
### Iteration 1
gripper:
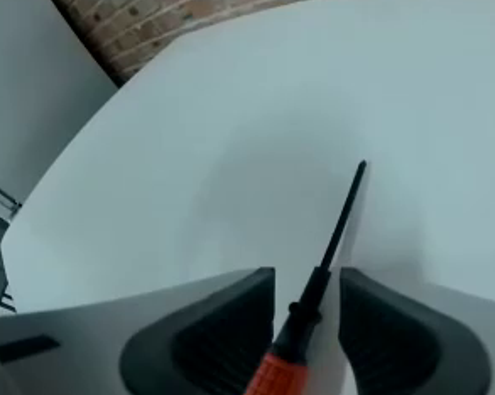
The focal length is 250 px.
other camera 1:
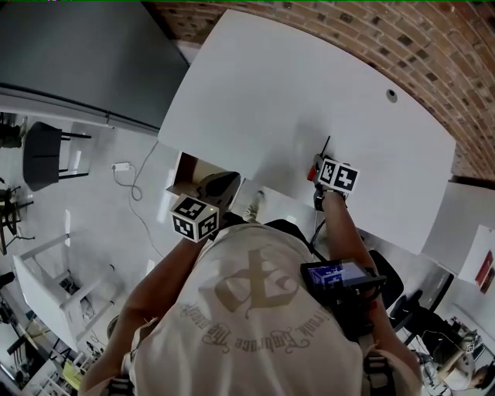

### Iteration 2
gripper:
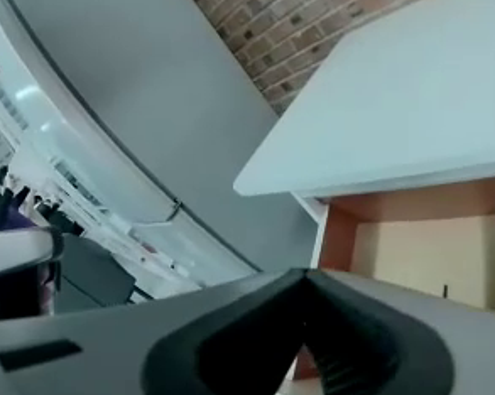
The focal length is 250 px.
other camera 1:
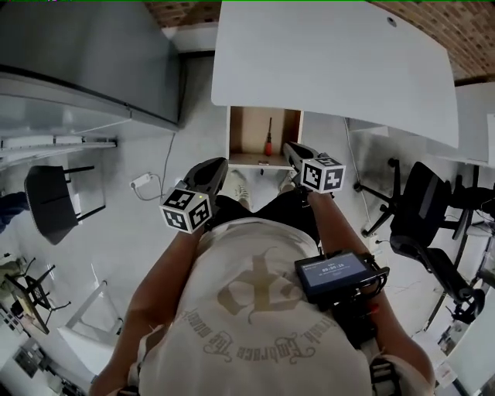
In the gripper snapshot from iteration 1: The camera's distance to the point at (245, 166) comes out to 203 millimetres.
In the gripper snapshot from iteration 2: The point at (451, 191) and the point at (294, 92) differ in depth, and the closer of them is the point at (451, 191).
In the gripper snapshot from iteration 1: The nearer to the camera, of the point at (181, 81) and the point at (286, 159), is the point at (286, 159).
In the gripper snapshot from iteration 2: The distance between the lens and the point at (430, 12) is 332 millimetres.
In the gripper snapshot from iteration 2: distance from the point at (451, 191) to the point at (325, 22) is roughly 637 millimetres
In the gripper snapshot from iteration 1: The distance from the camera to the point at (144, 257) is 204 millimetres.
